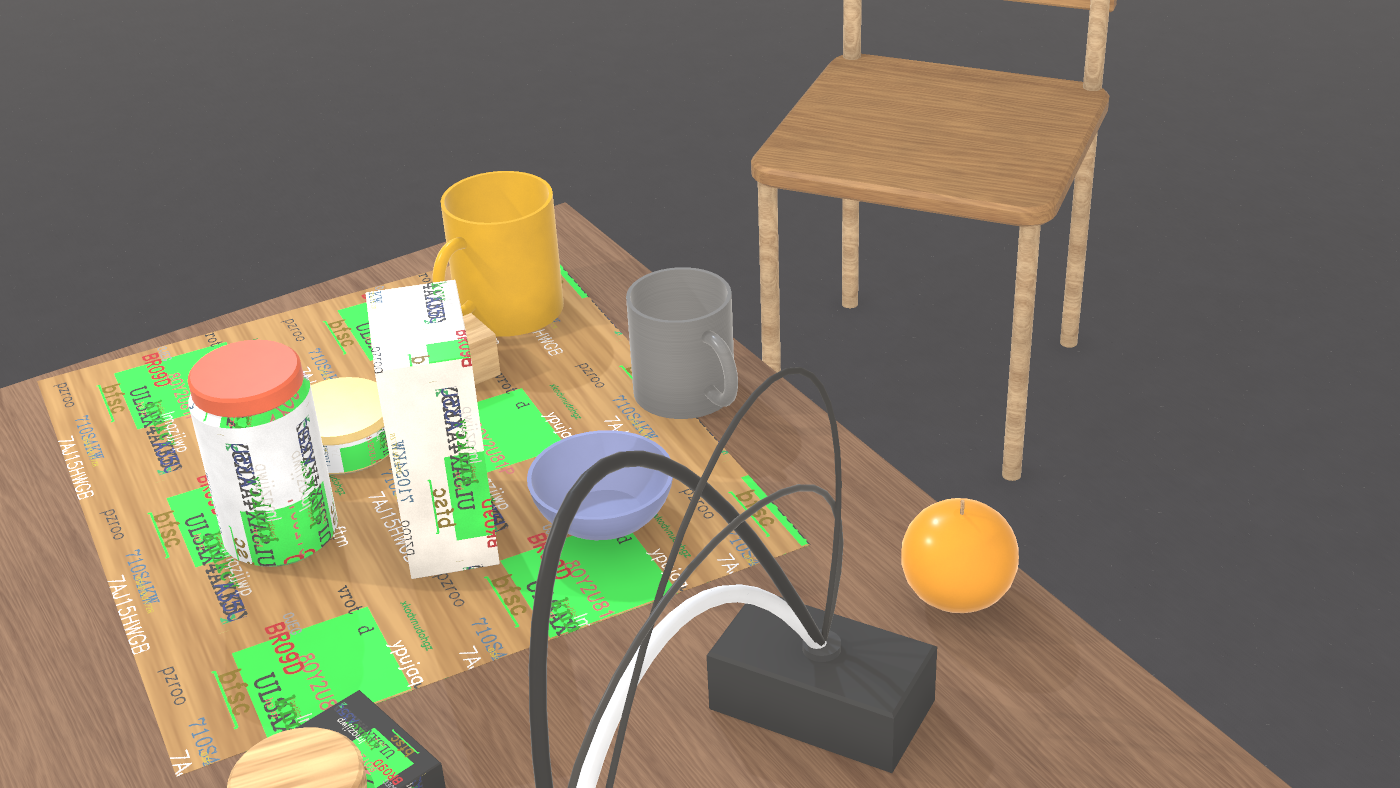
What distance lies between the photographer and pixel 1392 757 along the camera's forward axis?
2.143m

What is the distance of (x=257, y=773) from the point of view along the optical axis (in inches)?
33.80

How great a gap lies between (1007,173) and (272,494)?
149.8 cm

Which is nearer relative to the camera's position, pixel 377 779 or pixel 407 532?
pixel 377 779

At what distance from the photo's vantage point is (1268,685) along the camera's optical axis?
225.2cm

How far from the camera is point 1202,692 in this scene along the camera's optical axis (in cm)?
224.6

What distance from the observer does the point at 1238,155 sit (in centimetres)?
343.0

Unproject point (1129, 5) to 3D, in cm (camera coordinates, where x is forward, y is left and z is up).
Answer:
(405.0, -98.7, 89.2)

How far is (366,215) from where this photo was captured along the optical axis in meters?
3.378

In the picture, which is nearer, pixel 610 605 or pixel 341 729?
pixel 341 729

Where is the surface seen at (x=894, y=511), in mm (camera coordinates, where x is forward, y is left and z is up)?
(1239, -137, -83)

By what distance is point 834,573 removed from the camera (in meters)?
1.029

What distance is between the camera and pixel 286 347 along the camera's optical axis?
1.183m

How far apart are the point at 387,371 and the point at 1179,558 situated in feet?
5.339

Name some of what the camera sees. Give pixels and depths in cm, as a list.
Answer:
- mug (502, 254): 140.3 cm
- jar (262, 452): 115.6 cm

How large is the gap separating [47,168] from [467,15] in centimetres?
105.9

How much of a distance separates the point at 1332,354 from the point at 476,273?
6.161ft

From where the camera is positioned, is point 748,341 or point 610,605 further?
point 748,341
